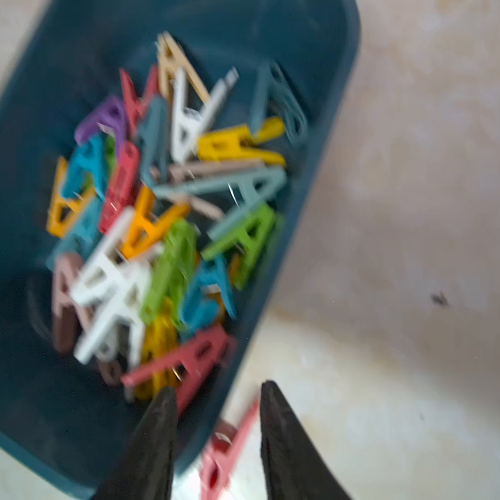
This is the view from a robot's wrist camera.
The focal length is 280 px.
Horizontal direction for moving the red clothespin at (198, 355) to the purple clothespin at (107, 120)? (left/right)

Left.

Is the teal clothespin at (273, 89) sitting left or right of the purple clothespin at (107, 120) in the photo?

Right.

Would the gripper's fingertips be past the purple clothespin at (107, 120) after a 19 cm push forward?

Yes.

